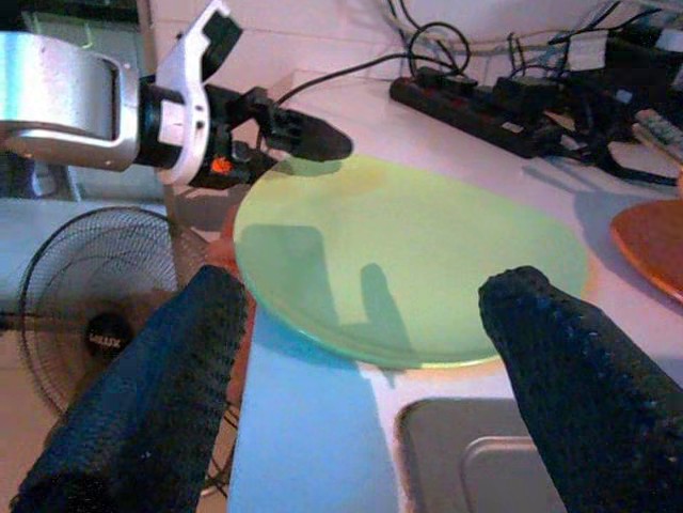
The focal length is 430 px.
the surface at (314, 336) distance to camera (meters): 0.195
the surface at (509, 52) or the surface at (470, 473) farther away: surface at (509, 52)
camera range gap the surface at (162, 82) over the surface at (288, 332) (meters): 0.052
the surface at (559, 490) camera distance (meters): 0.074
Distance (the surface at (162, 82), the surface at (509, 52)) (meters): 0.591
the surface at (186, 35) depth value (meters): 0.255
Distance (the surface at (186, 35), the surface at (314, 336)) (meters): 0.196
